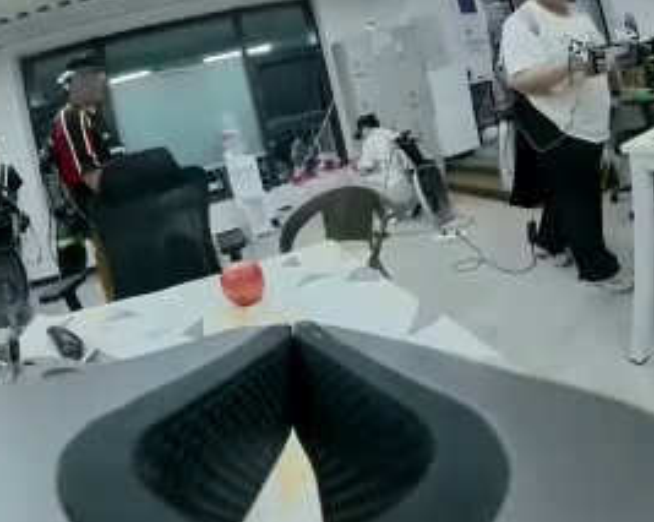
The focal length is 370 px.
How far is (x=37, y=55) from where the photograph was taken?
284.3 cm

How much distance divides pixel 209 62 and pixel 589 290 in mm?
3860

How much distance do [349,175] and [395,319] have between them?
3466 millimetres

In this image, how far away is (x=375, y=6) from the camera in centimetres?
365.5

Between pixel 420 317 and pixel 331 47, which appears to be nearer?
pixel 420 317

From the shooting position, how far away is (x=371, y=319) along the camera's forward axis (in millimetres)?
544

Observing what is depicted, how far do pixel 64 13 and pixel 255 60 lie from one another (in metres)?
2.177

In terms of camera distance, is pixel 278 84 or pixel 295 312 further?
pixel 278 84

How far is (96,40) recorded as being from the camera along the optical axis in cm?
299.9

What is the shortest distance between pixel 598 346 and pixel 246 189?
303.5 centimetres

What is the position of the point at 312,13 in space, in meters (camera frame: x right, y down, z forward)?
(-0.130, -2.821, 3.614)

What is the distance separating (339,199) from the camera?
5.740 ft

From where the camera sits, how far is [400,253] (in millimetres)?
2670

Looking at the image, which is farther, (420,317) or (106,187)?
(106,187)

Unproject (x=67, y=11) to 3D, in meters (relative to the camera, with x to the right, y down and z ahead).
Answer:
(-2.709, -2.405, 2.658)

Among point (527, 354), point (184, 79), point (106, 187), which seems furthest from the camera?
point (184, 79)

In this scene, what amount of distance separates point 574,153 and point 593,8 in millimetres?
6321

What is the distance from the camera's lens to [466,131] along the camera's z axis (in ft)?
12.976

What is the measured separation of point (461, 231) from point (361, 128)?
1.244m

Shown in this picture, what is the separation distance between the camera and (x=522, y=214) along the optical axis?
2708 millimetres

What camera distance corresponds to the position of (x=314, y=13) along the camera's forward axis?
3.523 meters

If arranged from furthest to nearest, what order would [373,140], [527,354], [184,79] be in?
[184,79], [373,140], [527,354]

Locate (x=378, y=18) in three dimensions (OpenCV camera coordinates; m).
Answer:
(0.671, -2.792, 3.703)
